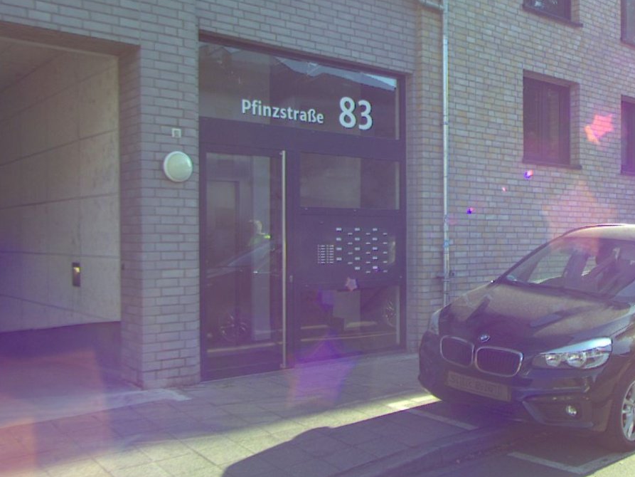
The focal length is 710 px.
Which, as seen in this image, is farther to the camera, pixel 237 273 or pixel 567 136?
pixel 567 136

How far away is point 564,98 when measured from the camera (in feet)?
35.1

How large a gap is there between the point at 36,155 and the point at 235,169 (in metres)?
2.42

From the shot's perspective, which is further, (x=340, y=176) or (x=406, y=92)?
(x=340, y=176)

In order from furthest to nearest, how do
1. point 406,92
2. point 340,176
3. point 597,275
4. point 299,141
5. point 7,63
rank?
point 340,176 > point 7,63 > point 406,92 > point 299,141 > point 597,275

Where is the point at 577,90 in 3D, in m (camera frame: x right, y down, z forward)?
(4.04, -2.21, 10.57)

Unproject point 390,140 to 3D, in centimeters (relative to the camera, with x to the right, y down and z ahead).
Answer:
(90, -114, 855)

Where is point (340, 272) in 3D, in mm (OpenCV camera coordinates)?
(277, 376, 8129)

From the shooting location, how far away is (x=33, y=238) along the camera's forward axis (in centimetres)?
940

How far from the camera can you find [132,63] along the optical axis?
22.0ft

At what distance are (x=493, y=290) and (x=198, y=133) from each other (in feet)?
10.6

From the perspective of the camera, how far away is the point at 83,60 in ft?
25.5

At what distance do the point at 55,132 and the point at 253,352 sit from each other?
3368 millimetres

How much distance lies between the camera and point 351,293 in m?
10.2

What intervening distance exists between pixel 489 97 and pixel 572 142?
218 centimetres

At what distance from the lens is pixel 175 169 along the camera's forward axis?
6730 mm

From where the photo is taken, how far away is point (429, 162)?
8600mm

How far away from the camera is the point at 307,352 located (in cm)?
799

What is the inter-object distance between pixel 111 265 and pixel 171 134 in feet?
4.78

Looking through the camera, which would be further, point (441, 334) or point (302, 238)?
point (302, 238)

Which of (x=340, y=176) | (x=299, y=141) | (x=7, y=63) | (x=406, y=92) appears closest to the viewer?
(x=299, y=141)

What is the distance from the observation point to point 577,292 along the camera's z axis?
5.38 m

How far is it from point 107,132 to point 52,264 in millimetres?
2282
